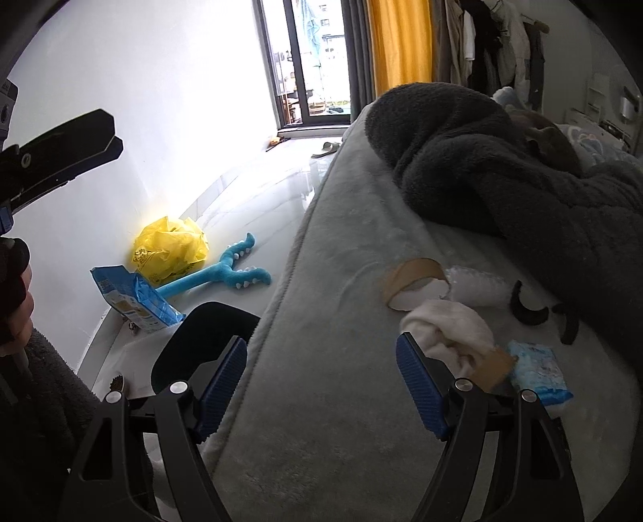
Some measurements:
Between the spot at pixel (284, 310) and the spot at pixel (322, 165), the one more in the foreground is the spot at pixel (284, 310).
Between the spot at pixel (361, 350) and the spot at pixel (213, 119), the one that lies farther from the camera is the spot at pixel (213, 119).
The range from the camera to the spot at pixel (109, 281) is 52 centimetres.
Looking at the spot at pixel (381, 317) and the spot at pixel (375, 179), the one further back is the spot at pixel (375, 179).
Straight-line distance, the spot at pixel (284, 310) to the spot at pixel (109, 281): 66 centimetres.
The 3D distance between the spot at pixel (381, 317) and the spot at pixel (322, 165) comes to 145 centimetres.
